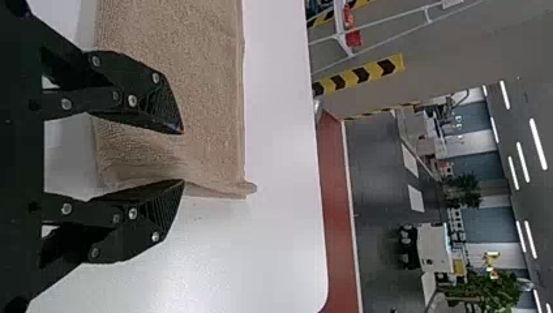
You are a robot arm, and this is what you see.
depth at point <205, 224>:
0.27 m.
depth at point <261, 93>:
0.40 m.
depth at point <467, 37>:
1.78 m.
